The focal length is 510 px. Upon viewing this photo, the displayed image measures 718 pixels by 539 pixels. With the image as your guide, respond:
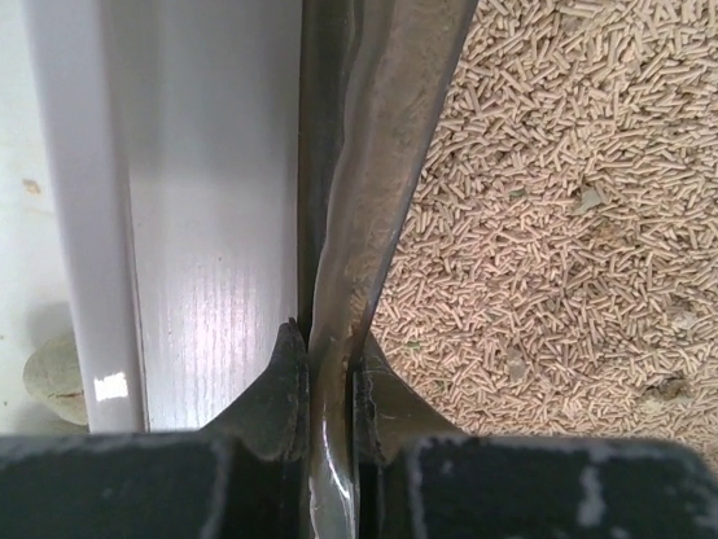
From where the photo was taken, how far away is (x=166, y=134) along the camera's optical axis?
0.491 feet

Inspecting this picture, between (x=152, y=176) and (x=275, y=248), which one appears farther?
(x=275, y=248)

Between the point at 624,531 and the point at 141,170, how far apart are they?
15.3 centimetres

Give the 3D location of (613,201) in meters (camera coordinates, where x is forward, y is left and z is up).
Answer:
(0.168, -0.084, 0.022)

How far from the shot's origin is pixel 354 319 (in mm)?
115

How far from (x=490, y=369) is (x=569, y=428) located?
47 millimetres

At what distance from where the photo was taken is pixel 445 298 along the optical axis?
0.174 meters

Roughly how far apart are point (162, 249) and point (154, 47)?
0.062 metres

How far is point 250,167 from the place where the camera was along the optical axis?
162 mm

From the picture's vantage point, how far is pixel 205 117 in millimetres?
151

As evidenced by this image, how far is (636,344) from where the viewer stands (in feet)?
0.631

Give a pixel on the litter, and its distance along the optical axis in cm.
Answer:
(573, 200), 16.5 cm

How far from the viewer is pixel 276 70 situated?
0.149 meters

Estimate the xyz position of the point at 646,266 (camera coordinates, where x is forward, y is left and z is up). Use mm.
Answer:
(180, -101, 1)

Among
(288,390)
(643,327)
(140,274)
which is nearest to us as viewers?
(288,390)

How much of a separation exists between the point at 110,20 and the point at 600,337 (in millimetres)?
189

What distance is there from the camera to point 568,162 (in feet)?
0.524

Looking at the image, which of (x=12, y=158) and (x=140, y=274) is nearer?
(x=12, y=158)
